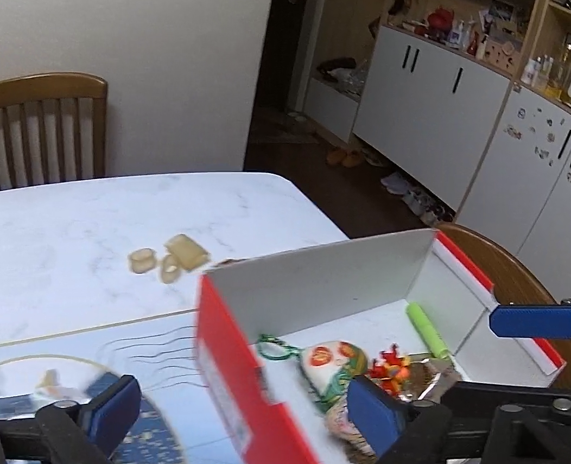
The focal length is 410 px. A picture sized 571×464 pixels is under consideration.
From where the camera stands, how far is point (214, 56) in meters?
1.236

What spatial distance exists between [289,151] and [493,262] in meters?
2.235

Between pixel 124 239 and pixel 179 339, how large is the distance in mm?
176

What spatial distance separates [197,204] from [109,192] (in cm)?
13.5

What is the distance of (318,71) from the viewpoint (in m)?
3.035

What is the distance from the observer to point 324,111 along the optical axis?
3.012 meters

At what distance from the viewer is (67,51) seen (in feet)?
3.232

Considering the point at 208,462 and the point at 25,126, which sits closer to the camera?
the point at 208,462

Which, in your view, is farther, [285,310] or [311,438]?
[285,310]

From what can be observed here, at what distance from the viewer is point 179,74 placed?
1217 mm

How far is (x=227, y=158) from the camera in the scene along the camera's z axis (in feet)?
4.926

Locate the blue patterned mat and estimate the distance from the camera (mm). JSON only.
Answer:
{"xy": [151, 444], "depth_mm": 284}

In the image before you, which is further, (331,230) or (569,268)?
(569,268)

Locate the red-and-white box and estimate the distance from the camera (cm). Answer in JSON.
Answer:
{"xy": [233, 384], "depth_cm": 28.2}

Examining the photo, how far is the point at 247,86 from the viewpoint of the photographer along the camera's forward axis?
1365 mm

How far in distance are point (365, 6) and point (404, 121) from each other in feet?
3.675

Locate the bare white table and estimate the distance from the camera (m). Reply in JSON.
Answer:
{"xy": [5, 259], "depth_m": 0.408}

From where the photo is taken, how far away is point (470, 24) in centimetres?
209.0

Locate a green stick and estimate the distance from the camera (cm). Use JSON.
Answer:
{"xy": [428, 330], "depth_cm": 44.0}

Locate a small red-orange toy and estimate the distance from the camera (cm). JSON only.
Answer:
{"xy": [393, 365], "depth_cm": 36.1}

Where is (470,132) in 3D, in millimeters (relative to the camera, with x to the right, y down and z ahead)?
(972, -544, 1942)

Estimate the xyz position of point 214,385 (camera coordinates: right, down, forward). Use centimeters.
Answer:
(-5.9, 12.9, 32.1)
